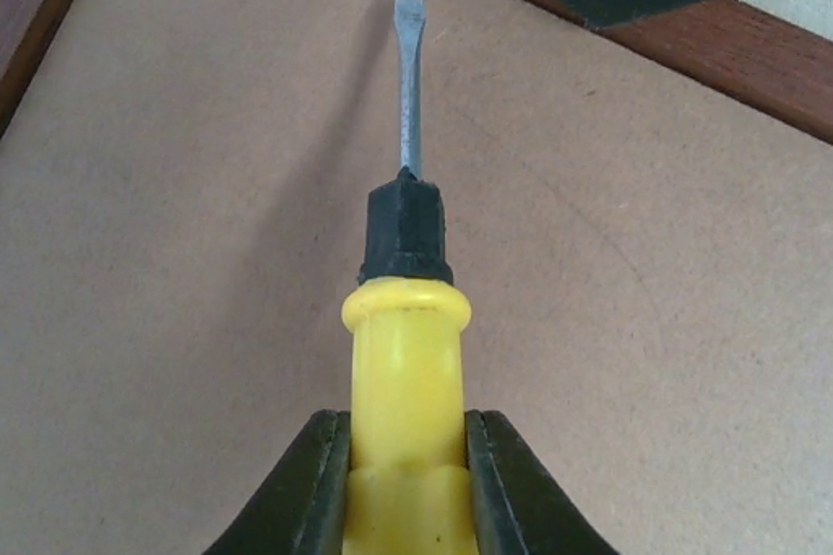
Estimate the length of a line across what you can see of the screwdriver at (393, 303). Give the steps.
Real size ≈ 1.8 cm
Edges: (345, 303), (468, 303)
Size in the image = 468 − 345 = 123 px
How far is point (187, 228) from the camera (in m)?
0.151
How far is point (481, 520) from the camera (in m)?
0.061
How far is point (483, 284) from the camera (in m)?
0.139
